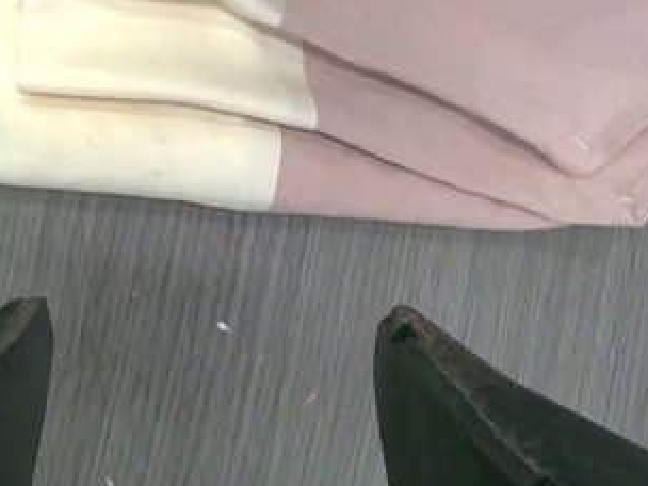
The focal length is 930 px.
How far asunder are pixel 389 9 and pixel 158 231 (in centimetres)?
8.5

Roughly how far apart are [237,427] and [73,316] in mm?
54

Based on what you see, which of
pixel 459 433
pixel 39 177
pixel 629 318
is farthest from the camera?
pixel 629 318

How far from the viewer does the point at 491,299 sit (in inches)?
11.12

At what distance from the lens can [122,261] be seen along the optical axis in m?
0.232

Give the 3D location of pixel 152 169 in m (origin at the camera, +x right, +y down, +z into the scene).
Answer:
(-0.044, -0.019, 0.229)

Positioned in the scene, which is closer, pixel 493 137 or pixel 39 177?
pixel 39 177

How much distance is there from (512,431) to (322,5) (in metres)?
0.167

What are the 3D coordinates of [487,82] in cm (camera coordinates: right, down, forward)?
(4.5, -4.5, 26.3)

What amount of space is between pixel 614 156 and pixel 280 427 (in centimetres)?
12.7

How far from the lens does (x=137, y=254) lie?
0.234 m

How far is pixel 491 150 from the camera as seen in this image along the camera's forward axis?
0.272 meters

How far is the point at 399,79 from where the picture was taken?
0.845 ft

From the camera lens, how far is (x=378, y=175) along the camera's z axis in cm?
25.8

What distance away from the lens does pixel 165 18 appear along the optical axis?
8.85 inches

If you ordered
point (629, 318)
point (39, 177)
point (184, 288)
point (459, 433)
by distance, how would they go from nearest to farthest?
point (459, 433)
point (39, 177)
point (184, 288)
point (629, 318)

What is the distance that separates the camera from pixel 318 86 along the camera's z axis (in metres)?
0.242

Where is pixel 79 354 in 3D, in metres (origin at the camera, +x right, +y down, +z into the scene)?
(-0.062, 0.028, 0.229)

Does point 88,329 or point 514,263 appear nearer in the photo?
point 88,329

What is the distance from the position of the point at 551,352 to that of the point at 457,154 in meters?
0.071

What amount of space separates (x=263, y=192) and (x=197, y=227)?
20mm

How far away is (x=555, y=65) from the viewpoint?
0.268m

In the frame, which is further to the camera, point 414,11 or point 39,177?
point 414,11
